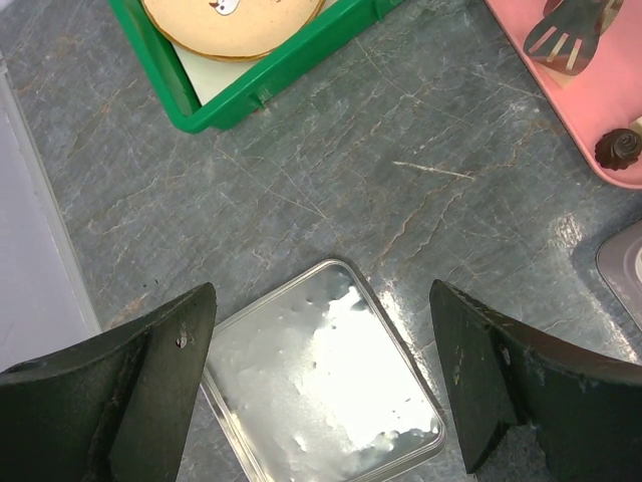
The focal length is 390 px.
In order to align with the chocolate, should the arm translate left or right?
right
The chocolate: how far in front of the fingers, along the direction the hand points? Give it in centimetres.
about 14.5 cm
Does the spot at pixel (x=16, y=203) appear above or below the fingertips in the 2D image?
above
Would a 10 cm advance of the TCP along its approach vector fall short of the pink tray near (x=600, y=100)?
yes
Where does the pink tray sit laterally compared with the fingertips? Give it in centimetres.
right: 20.6 cm
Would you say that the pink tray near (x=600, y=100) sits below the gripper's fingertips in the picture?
no
